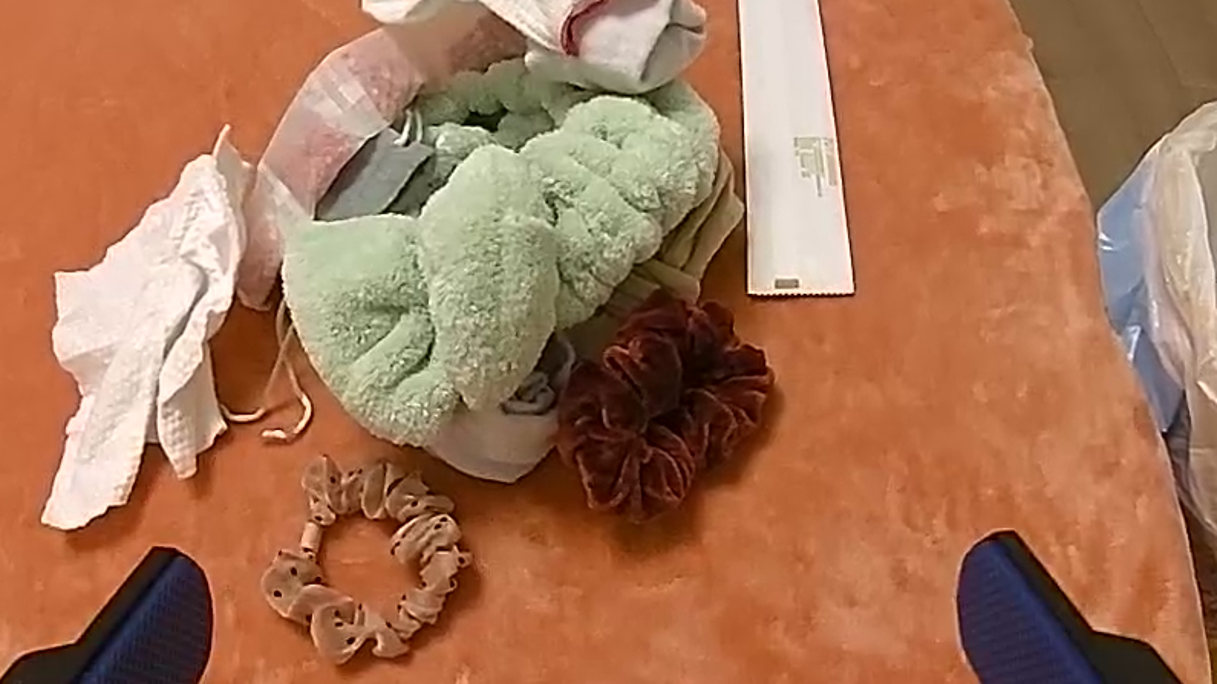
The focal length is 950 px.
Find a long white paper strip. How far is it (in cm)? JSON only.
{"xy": [793, 127], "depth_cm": 43.0}
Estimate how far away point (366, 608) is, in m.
0.30
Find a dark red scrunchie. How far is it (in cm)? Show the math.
Location: (662, 407)
Opposite edges: (604, 348), (714, 469)
Size in the image = √((714 - 604)² + (469 - 348)²) = 164 px
Actual size ≈ 5.8 cm
Depth = focal length · actual size / size in the image = 950 · 5.8 / 164 = 33.6 cm
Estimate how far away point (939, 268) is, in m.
0.38
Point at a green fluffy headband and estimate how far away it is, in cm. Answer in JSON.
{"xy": [496, 259], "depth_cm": 28.0}
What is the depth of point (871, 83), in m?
0.45
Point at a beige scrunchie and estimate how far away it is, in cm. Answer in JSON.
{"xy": [371, 556], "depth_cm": 32.7}
